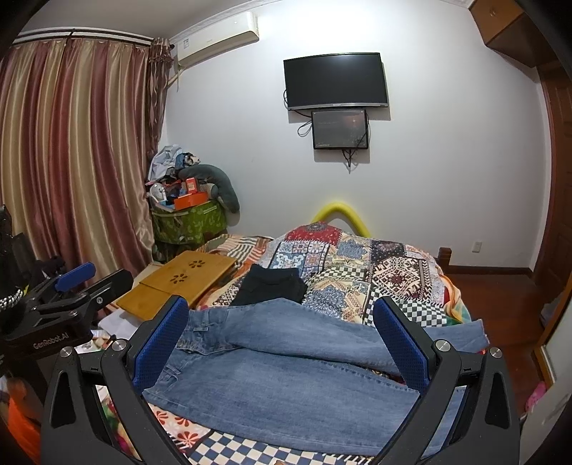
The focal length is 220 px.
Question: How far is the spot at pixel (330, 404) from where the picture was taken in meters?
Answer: The spot at pixel (330, 404) sits about 0.25 m away.

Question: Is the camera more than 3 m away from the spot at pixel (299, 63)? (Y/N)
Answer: N.

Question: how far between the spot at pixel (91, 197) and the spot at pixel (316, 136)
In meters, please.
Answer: Roughly 1.72 m.

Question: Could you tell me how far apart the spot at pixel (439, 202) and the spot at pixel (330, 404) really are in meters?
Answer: ~1.64 m

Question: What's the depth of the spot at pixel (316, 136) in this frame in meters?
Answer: The camera is 1.43 m from the spot at pixel (316, 136).

